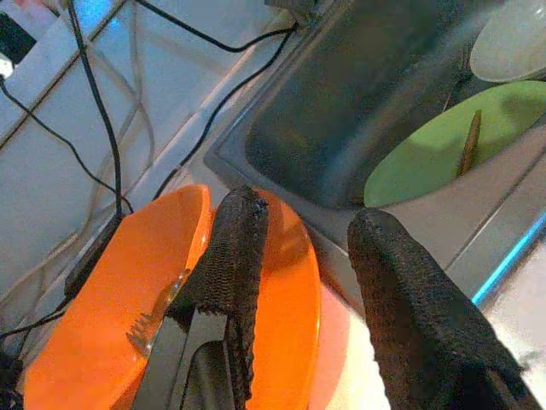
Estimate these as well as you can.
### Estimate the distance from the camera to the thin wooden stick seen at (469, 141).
Approx. 39.4 centimetres.

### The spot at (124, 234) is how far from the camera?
Approx. 33.8 centimetres.

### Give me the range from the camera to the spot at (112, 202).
Approx. 52.4 centimetres.

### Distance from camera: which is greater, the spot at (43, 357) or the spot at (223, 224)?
The spot at (43, 357).

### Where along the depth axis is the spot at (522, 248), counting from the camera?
Approx. 13.8 centimetres.

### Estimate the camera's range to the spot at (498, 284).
Approx. 13.8 centimetres.

